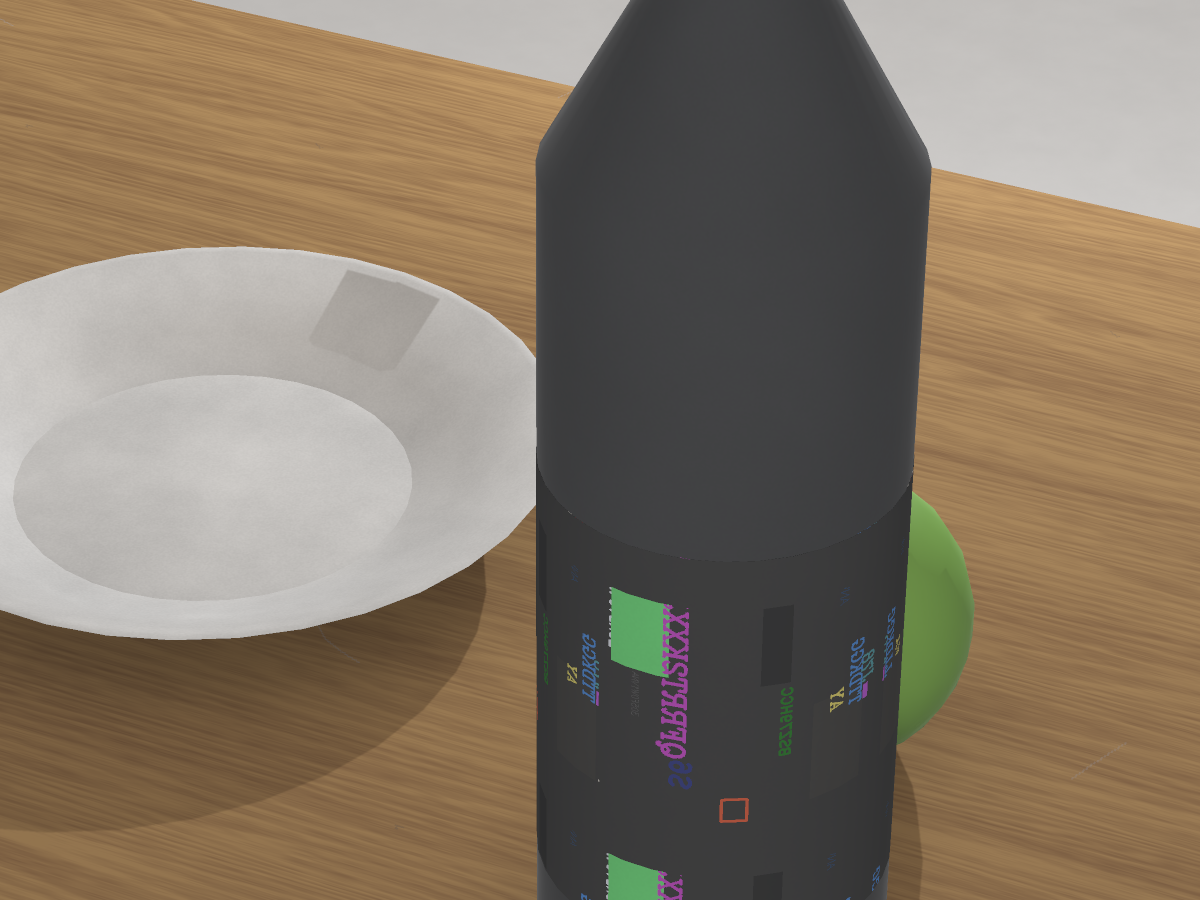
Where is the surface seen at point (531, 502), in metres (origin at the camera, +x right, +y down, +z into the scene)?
(-0.020, 0.015, 1.153)

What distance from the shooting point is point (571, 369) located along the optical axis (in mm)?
897

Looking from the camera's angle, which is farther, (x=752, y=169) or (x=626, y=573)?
(x=626, y=573)

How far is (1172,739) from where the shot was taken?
1.102m

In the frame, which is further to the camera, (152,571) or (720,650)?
(152,571)

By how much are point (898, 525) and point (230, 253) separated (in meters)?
0.392

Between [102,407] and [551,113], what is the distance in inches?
9.19

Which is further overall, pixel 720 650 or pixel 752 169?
pixel 720 650

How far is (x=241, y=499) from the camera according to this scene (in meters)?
1.187

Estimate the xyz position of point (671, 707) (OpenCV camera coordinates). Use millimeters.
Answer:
(16, 59, 929)

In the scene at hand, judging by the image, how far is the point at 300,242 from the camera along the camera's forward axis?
1.315 metres

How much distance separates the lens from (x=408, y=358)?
1.235 meters

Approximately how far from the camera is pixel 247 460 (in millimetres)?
1204

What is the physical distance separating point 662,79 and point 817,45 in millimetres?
34

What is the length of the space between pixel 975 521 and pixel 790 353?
0.323m

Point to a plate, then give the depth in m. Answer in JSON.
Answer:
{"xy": [250, 441], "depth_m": 1.212}

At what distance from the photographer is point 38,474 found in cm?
119.7

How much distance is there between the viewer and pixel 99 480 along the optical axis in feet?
3.918
